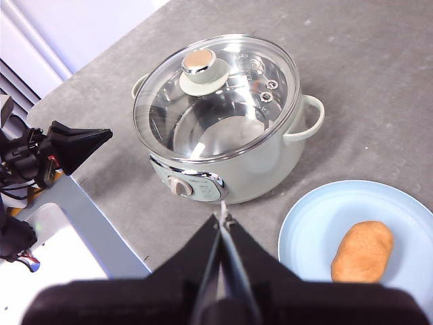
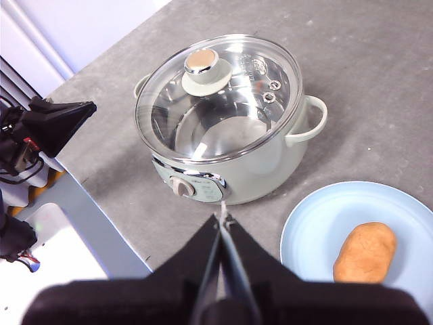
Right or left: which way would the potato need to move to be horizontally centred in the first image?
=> Left
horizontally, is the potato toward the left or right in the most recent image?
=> Right
